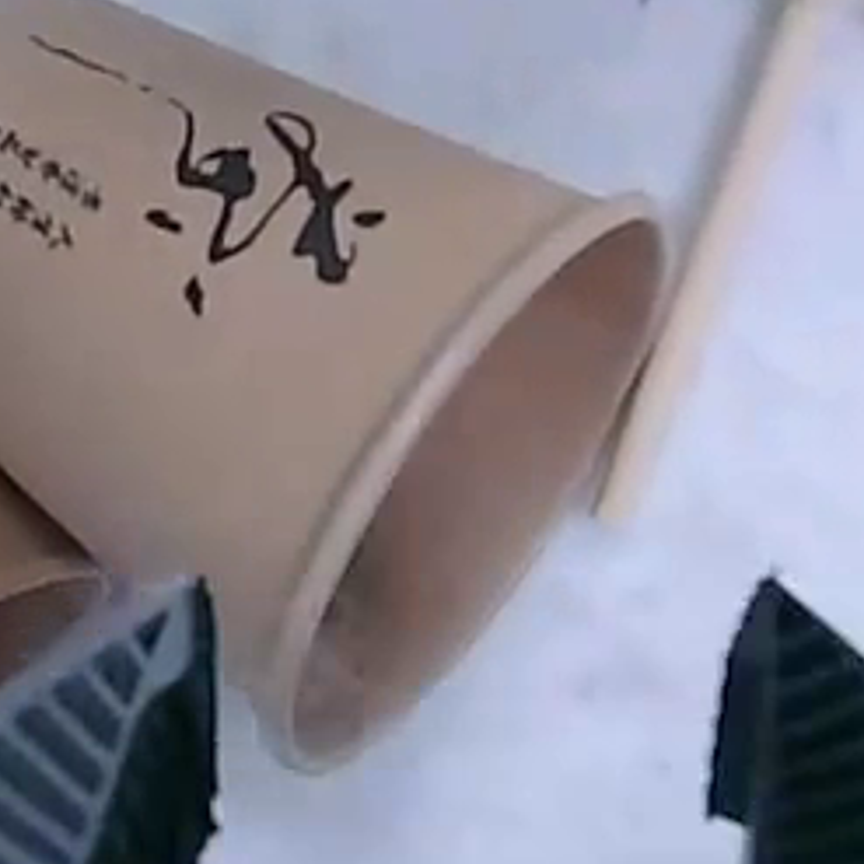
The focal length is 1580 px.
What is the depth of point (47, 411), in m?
0.17
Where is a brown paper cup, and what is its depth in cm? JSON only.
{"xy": [302, 351], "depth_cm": 14.9}
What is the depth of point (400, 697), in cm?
19.6
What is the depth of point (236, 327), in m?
0.15
